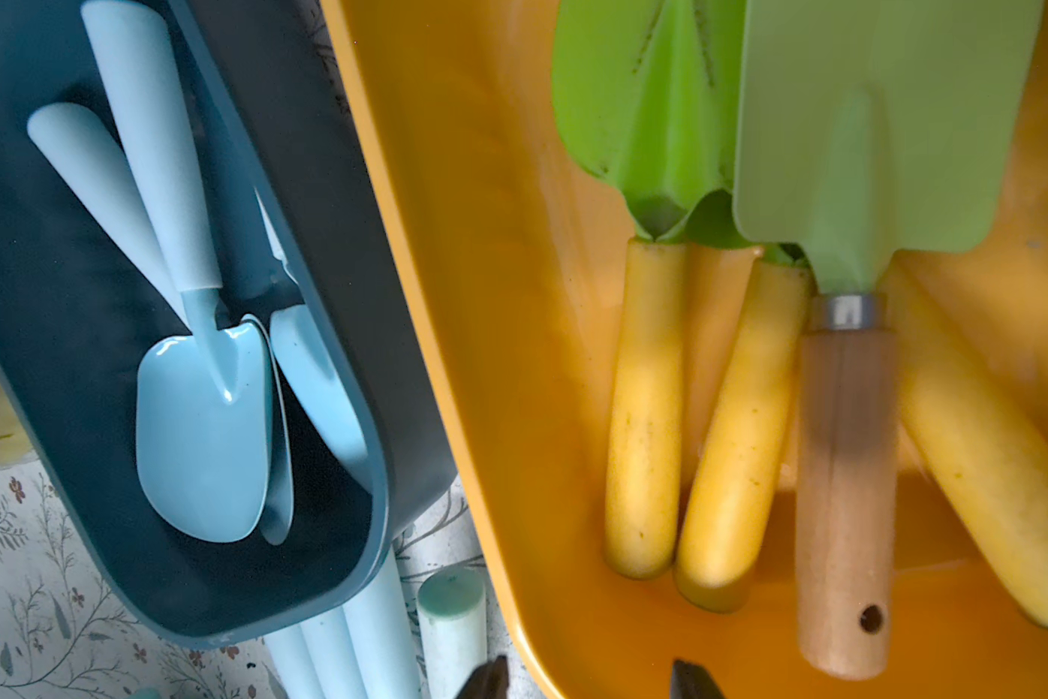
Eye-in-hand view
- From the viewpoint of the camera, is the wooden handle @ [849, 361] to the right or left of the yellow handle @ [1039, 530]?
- Left
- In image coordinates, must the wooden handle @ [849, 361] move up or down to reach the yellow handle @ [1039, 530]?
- Down
